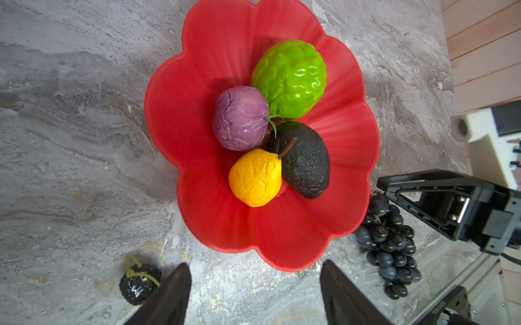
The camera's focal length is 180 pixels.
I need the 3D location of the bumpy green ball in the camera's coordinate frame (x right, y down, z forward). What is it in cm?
(3.2, -7.9, 16.5)
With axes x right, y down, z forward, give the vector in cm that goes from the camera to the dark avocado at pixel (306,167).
(5.1, 0.0, 18.3)
